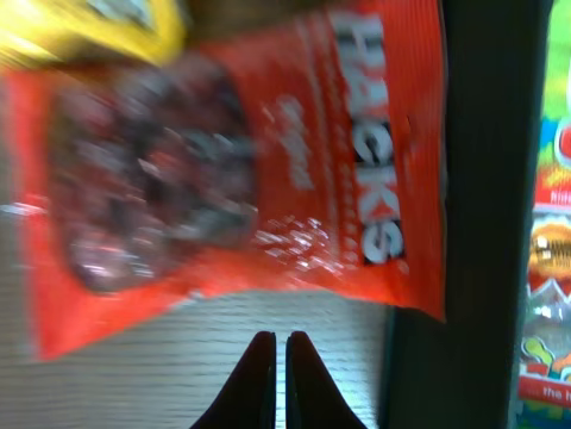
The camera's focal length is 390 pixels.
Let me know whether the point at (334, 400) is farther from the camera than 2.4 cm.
Yes
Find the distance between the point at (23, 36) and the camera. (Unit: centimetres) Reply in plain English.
Measured from the camera, the point at (23, 36) is 12.1 cm away.
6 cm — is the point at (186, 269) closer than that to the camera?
No
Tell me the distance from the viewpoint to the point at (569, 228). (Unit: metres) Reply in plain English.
In this image, the depth of the point at (569, 228) is roughly 0.144 m.
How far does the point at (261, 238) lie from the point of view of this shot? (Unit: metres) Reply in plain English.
The point at (261, 238) lies at roughly 0.127 m from the camera.
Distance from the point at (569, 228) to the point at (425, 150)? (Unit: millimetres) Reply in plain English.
Going straight from the point at (425, 150) to the point at (569, 228) covers 64 mm.
